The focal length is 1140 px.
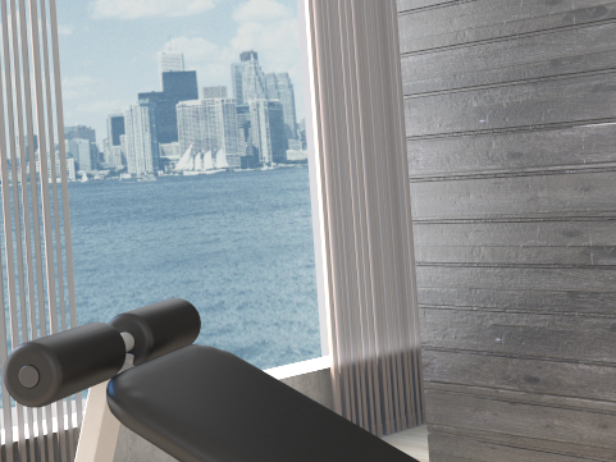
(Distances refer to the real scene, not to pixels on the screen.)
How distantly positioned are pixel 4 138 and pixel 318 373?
4.53 feet

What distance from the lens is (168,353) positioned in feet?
5.44

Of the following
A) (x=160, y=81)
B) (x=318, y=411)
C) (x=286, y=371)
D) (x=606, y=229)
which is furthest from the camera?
(x=160, y=81)

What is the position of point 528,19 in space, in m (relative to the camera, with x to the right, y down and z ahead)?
(0.60, -0.57, 3.02)

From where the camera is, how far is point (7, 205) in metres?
3.07

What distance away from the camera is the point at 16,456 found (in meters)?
3.18

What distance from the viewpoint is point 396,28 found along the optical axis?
403 centimetres

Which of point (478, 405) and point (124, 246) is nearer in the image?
point (478, 405)

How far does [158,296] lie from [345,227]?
28910 millimetres

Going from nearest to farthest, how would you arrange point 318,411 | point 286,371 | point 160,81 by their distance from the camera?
1. point 318,411
2. point 286,371
3. point 160,81

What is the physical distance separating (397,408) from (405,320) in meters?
0.31

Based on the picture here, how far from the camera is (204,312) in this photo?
32.6 meters

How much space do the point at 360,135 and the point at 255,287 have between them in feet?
95.5

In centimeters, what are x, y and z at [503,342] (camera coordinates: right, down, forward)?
(55, 31, 319)

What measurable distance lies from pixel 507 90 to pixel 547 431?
0.94m

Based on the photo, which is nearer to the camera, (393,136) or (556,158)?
(556,158)

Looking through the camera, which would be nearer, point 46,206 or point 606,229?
point 606,229

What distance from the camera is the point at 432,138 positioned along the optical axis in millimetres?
3324

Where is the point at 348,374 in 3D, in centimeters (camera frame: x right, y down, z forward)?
(14, 48, 388)

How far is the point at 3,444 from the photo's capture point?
10.4 ft

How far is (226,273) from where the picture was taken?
3271 cm

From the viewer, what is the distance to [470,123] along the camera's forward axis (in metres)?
3.21

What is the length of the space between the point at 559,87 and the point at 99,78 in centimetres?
2983
